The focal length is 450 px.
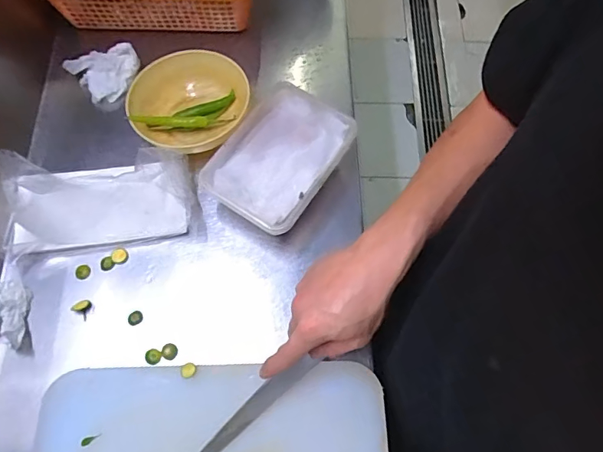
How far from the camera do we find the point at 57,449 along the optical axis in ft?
1.46

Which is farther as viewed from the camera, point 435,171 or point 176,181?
point 176,181

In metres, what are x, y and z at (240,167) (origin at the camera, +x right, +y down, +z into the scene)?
(-0.071, -0.069, 0.532)

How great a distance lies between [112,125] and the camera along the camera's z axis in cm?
63.1

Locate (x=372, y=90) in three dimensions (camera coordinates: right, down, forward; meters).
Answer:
(0.273, -0.519, 1.712)

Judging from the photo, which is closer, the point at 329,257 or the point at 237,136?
the point at 329,257

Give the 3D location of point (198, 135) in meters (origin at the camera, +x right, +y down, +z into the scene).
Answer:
(-0.134, -0.119, 0.596)

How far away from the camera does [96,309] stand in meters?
0.52

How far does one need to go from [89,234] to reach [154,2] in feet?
1.02

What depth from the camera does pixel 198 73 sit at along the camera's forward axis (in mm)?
610

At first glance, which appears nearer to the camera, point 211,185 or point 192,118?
point 211,185

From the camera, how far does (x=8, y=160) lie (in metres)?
0.51

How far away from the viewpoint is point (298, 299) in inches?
16.09

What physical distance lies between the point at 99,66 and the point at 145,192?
224mm

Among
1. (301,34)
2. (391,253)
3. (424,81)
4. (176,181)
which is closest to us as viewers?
(391,253)

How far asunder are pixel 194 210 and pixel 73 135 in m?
0.20

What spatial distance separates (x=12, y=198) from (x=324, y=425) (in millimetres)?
397

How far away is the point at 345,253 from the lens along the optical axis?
40.6cm

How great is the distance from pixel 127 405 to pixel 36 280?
193mm

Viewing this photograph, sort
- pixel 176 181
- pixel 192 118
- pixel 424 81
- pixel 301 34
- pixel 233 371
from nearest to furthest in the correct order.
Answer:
1. pixel 233 371
2. pixel 176 181
3. pixel 192 118
4. pixel 301 34
5. pixel 424 81

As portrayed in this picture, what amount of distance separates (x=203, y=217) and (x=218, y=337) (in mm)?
149

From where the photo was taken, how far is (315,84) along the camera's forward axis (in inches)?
25.65

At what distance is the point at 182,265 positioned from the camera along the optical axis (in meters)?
0.54
